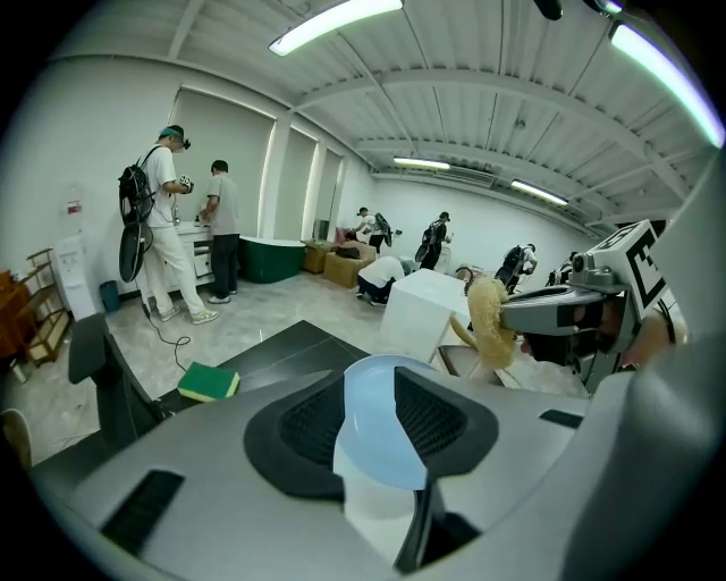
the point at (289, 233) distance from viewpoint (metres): 3.02
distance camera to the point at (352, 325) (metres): 1.79
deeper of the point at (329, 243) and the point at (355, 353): point at (329, 243)
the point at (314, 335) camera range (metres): 0.41
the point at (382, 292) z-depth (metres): 2.21
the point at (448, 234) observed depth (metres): 4.10
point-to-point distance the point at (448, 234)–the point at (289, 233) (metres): 3.79
